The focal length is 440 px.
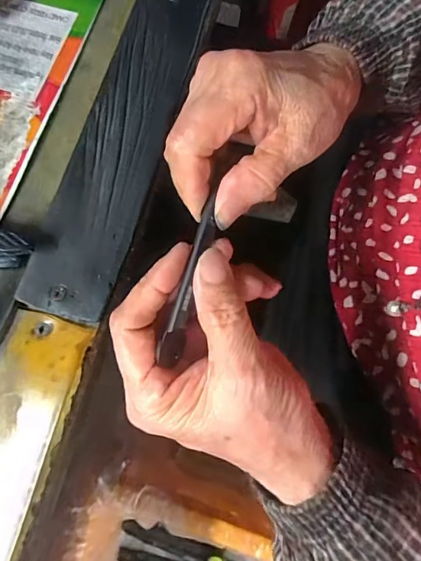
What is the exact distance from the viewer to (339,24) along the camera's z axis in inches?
8.97

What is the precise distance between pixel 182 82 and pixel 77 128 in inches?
2.88

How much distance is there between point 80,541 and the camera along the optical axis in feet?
1.197

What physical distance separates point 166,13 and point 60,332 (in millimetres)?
215

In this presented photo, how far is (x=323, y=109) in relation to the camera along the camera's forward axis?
200mm

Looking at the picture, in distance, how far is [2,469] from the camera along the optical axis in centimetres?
23.3

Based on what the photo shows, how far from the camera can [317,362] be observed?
418 mm

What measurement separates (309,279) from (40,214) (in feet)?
0.870

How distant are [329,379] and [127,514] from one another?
7.62 inches

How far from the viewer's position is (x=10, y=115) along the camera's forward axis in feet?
0.868

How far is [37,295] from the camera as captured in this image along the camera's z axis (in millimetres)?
240

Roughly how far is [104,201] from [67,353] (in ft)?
0.278

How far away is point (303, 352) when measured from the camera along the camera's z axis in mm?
422

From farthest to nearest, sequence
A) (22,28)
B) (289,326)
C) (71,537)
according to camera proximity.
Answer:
(289,326) > (71,537) > (22,28)

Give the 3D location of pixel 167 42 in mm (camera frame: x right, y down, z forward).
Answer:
(-29, -159, 271)

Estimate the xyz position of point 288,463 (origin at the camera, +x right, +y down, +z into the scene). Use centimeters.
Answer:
(3.4, 7.8, 21.1)

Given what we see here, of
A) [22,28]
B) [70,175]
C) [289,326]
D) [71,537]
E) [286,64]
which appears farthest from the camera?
[289,326]

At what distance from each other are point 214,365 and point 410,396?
0.163 metres

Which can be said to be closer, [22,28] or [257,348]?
[257,348]

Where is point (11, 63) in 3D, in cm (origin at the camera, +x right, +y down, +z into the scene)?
(-13.3, -14.5, 27.1)

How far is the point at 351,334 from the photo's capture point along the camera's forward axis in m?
0.349

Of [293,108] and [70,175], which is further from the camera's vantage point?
[70,175]

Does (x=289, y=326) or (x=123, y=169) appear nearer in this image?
(x=123, y=169)
